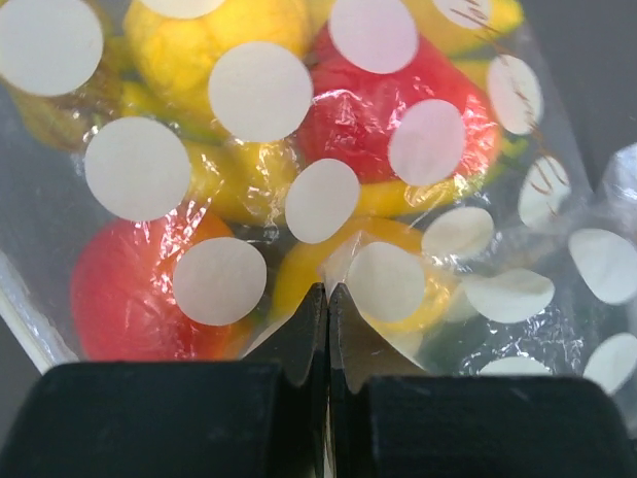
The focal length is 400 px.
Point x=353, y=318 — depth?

about 11.1 centimetres

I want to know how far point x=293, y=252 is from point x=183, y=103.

about 7.2 centimetres

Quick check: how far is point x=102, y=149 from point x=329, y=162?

about 8.8 centimetres

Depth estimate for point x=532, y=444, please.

about 3.0 centimetres

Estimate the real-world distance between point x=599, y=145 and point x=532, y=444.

about 28.8 centimetres

